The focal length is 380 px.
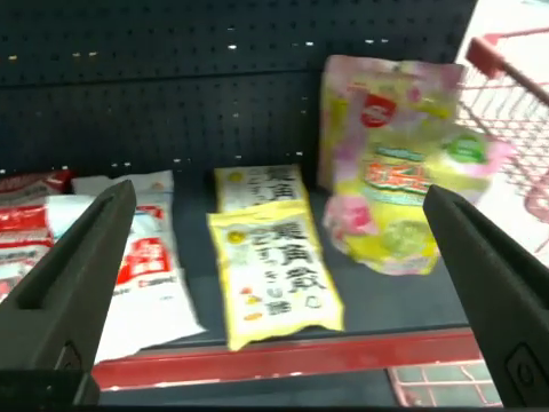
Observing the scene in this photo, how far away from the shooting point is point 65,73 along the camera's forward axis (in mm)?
456

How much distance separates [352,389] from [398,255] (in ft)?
1.324

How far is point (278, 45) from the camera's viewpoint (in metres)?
0.469

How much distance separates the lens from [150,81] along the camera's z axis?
47.8cm

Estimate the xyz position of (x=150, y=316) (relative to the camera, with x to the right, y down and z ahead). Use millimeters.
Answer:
(-127, 113, 377)

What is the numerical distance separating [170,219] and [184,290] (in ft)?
0.419

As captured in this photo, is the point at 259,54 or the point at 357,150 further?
the point at 259,54

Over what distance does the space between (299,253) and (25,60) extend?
403mm

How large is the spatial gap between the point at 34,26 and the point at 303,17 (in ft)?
1.019

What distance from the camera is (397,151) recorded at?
1.311ft

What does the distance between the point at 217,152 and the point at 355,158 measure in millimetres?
225

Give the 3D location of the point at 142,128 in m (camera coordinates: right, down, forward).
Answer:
(-0.185, -0.107, 0.519)

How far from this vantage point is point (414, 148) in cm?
39.7

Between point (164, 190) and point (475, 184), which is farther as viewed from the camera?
point (164, 190)

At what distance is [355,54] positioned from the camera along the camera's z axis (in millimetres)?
491

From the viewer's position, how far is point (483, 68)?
18.34 inches

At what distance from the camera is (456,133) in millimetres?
388

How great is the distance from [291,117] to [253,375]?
34.1cm

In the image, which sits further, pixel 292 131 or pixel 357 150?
pixel 292 131

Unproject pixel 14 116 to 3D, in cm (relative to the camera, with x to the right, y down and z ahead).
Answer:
(-34.5, -11.9, 48.2)

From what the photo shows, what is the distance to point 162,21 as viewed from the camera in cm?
43.3

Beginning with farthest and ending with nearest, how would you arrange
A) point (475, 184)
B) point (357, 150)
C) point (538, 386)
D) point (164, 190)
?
point (164, 190), point (357, 150), point (475, 184), point (538, 386)

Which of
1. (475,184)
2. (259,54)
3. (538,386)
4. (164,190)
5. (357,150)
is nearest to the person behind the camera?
(538,386)
